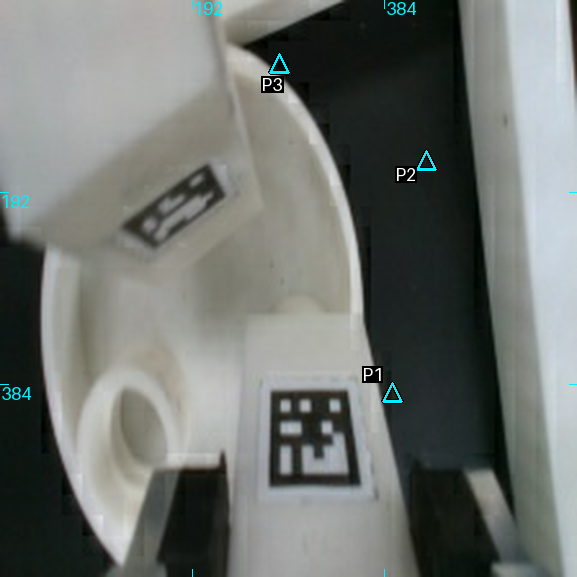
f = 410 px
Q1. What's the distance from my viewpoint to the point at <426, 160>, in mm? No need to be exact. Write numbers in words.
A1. One hundred sixty-two millimetres

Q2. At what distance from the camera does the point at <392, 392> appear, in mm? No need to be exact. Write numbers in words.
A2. One hundred sixty-seven millimetres

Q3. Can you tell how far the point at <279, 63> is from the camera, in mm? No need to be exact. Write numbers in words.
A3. One hundred fifty-five millimetres

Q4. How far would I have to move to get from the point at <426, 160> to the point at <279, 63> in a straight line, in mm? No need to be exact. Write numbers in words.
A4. Sixty-two millimetres

